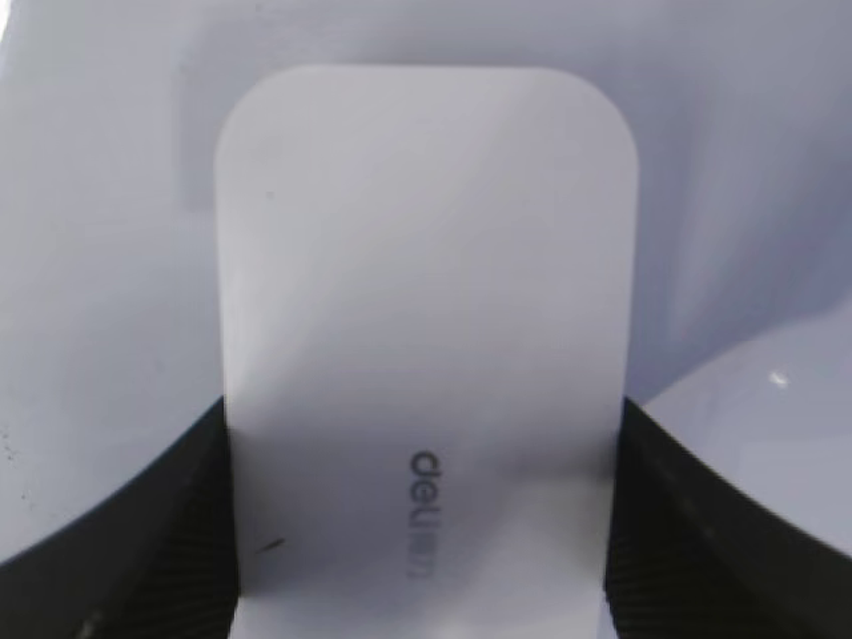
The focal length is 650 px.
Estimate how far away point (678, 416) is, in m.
0.130
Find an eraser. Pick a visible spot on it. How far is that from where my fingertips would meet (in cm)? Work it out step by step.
Where the fingertips would meet: pixel (422, 431), depth ≈ 12.1 cm
Eraser: pixel (427, 305), depth ≈ 9.7 cm
Forward = object depth - fingertip depth = 9.7 - 12.1 = -2.4 cm
Right of the fingertips ≈ 0.1 cm
Down from the fingertips ≈ -2.4 cm
Total distance = sqrt(forward^2 + right^2 + down^2) = sqrt((-2.4)^2 + 0.1^2 + (-2.4)^2) = 3.4 cm
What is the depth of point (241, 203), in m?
0.096
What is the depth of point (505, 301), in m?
0.098
